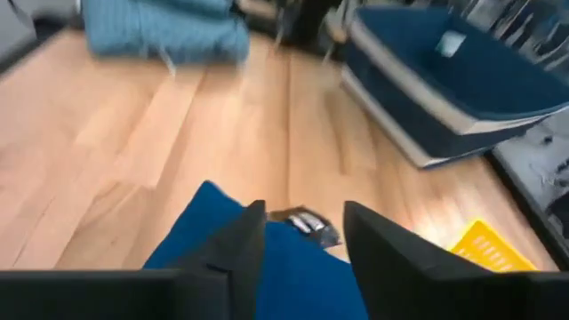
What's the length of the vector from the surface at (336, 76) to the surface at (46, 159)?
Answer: about 47.4 cm
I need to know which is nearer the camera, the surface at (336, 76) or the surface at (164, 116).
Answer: the surface at (164, 116)
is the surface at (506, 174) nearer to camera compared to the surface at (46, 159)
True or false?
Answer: false
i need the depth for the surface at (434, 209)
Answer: about 39.4 cm
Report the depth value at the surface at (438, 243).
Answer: about 35.4 cm
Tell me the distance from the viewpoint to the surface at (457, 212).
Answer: about 40.7 cm
